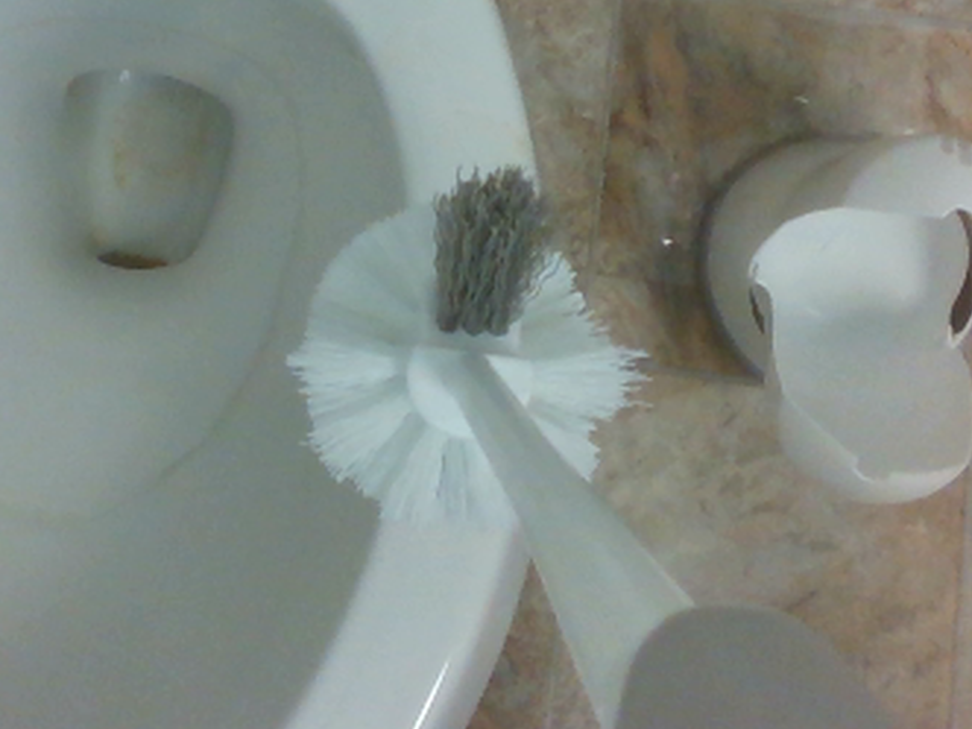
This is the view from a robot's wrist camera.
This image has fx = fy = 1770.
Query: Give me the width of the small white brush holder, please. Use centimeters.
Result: Something like 13.5 cm.
